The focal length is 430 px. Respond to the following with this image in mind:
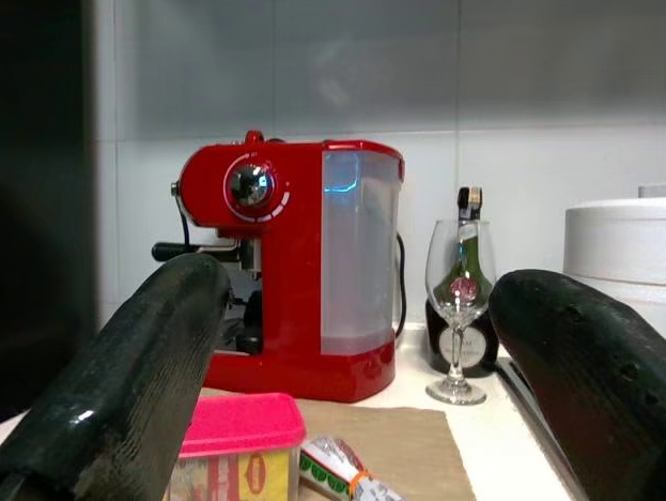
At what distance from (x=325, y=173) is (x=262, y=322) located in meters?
0.176

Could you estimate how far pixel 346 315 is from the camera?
45.7 cm

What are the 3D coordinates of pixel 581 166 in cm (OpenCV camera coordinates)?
(34.1, -11.5, 59.0)

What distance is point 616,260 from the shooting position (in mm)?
403

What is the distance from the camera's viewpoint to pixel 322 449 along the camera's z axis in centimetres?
29.1

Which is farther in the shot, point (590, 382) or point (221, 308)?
point (221, 308)

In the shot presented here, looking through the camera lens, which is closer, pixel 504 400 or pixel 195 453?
pixel 195 453

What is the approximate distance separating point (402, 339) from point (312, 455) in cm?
35.9

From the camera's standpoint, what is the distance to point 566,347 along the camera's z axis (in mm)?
75

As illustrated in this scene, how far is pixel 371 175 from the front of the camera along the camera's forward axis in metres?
0.456

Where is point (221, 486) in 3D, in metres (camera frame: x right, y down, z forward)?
(-0.063, 0.132, 0.240)

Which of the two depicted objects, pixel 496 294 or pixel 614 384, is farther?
pixel 496 294

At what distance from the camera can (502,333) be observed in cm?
9.9

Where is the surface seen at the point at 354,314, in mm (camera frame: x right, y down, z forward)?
(22, 68, 460)

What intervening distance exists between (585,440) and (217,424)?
22.1cm

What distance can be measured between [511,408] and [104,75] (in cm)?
77.6

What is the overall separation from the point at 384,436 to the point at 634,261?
0.274 meters

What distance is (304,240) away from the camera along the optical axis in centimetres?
45.3

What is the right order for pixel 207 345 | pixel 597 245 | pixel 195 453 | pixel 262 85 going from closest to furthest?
1. pixel 207 345
2. pixel 195 453
3. pixel 597 245
4. pixel 262 85

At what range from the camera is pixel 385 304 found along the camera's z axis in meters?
0.489

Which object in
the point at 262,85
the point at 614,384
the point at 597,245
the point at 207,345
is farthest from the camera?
the point at 262,85

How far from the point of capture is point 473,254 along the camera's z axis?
1.583 ft

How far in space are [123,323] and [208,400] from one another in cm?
23.3
